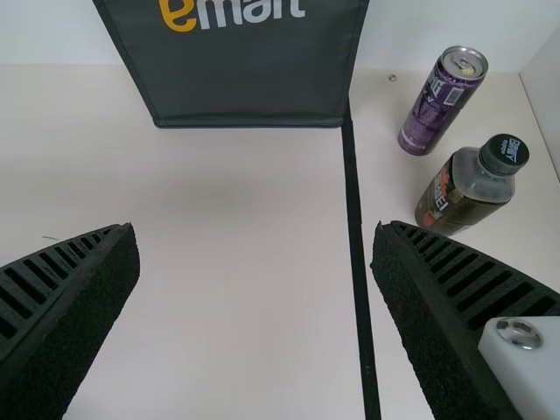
Is the spot at (265,276) more than 30 centimetres from where the picture was taken? (yes/no) -> yes
Estimate how far from the lens the bottle at (468,187) is. I need it in centimeters. -> 35.6
Out of the spot at (136,108) and the spot at (137,31), which is closer in? -> spot at (137,31)
Note to self: check how much farther the spot at (360,124) is from the camera than the spot at (246,381). I need it in centimeters. -> 15.7
what depth is the spot at (80,308) at
I need it in centimeters. -> 7.9
From this vantage point, how far off is the spot at (324,200)? I need it in centimeters. -> 48.4
